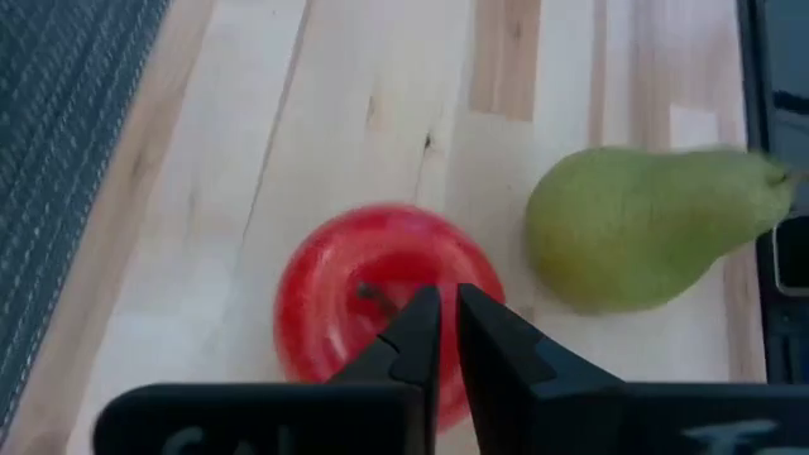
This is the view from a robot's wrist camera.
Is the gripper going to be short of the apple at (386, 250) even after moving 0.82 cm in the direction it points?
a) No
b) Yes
b
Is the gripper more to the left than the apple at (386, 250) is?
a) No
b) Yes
a
